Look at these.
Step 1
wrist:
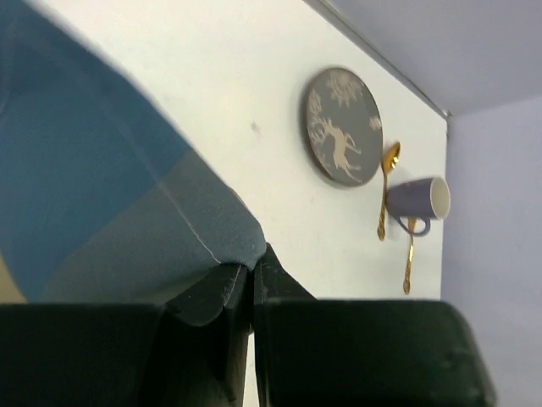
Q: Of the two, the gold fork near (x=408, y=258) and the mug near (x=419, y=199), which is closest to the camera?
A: mug
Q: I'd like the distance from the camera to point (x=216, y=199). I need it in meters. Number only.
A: 0.136
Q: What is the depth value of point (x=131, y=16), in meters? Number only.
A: 0.373
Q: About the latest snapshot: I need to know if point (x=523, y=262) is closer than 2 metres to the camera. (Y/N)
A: Y
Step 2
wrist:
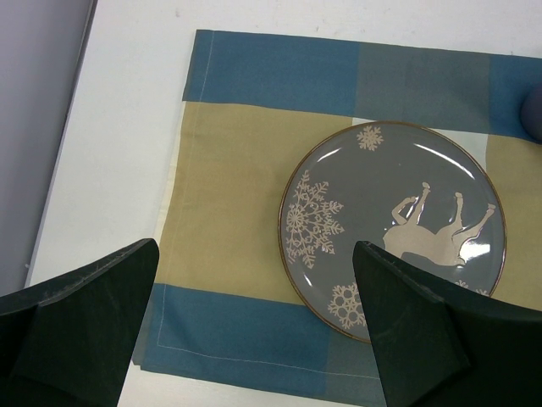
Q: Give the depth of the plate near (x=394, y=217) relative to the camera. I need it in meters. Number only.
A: 0.325
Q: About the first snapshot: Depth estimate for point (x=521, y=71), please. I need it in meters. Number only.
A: 0.711
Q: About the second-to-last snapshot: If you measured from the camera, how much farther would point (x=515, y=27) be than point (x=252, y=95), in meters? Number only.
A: 0.125
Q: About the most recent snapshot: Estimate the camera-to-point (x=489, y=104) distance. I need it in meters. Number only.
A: 0.339
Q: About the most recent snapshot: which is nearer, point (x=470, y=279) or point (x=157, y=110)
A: point (x=470, y=279)
